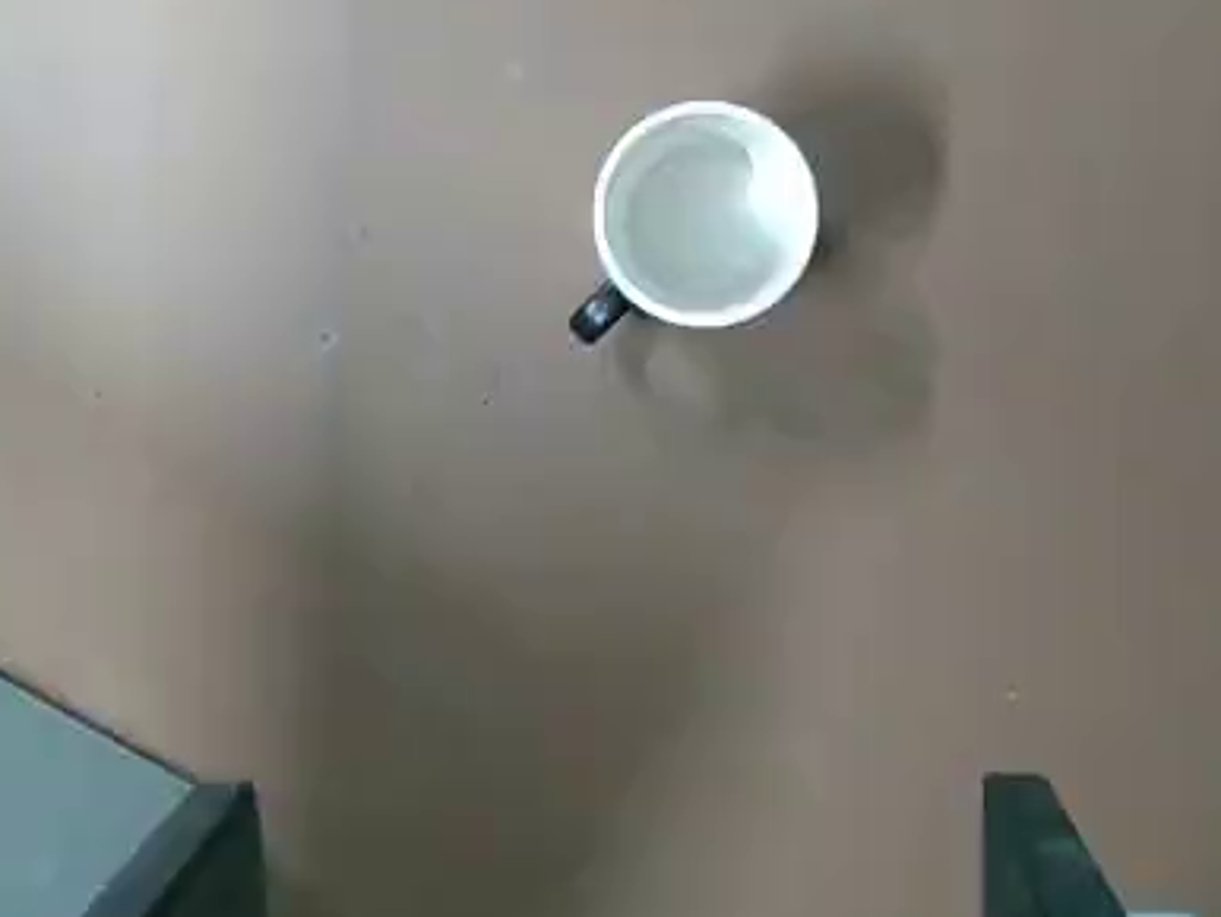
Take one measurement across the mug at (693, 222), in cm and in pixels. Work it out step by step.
Physical span ≈ 9.7 cm
Endpoints: (596, 222), (817, 222)
Span in pixels = 817 − 596 = 221 px
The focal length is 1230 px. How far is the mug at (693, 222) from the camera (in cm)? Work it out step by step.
Depth = focal length × physical span / span in pixels = 1230 × 9.7 / 221 = 54.0 cm
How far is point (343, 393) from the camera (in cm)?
60.4
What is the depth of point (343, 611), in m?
0.610
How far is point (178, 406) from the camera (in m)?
0.602
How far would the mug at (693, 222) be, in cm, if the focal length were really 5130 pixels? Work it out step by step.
Depth = focal length × physical span / span in pixels = 5130 × 9.7 / 221 = 225.2 cm
